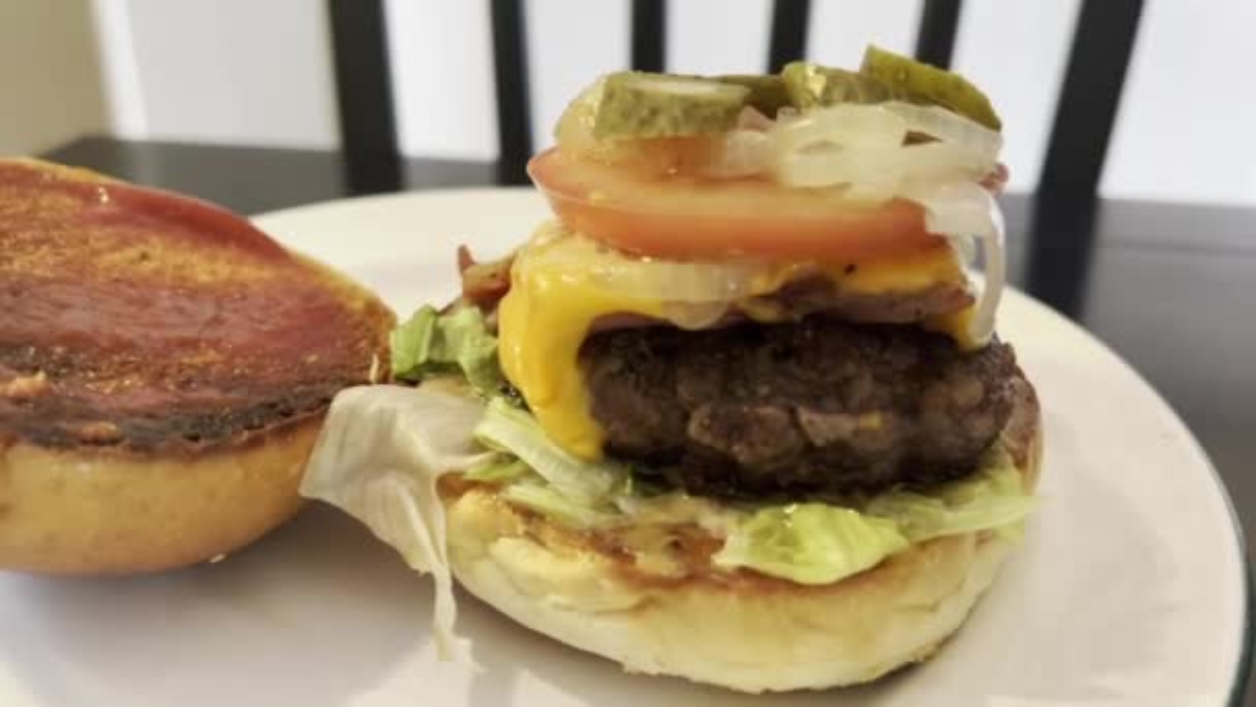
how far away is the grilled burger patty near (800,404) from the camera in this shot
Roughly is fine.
0.32 metres
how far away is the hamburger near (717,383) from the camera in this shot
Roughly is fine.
0.32 metres
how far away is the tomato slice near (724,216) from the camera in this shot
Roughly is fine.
0.32 metres
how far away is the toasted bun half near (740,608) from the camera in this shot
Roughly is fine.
0.31 metres
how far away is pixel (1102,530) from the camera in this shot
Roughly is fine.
0.36 metres
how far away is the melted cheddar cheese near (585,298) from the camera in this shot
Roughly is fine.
0.32 metres
